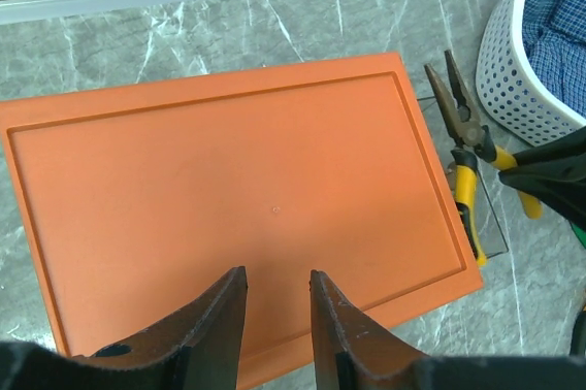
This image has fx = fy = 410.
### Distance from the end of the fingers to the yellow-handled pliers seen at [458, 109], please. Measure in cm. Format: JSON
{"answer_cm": 22.0}

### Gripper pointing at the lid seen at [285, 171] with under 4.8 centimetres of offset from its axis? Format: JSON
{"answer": true}

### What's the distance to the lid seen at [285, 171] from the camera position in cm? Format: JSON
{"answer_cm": 22.3}

